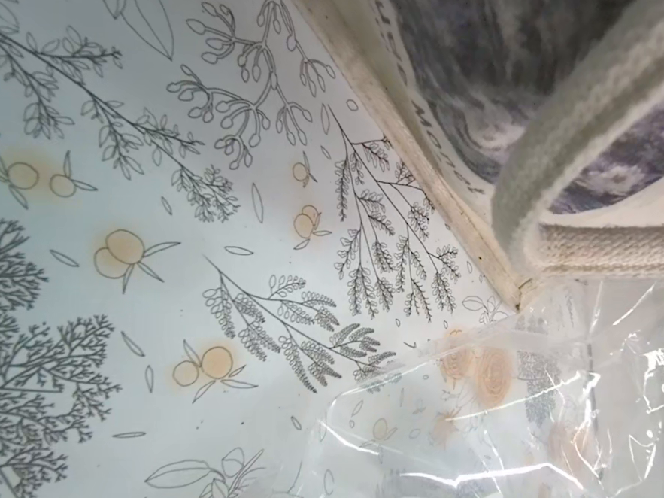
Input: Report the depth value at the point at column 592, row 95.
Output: 7.7 centimeters
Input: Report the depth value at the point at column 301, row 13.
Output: 22.2 centimeters
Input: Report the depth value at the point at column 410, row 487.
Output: 25.9 centimeters
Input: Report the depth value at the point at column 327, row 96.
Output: 22.9 centimeters
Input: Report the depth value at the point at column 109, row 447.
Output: 17.6 centimeters
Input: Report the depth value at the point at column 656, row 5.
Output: 6.6 centimeters
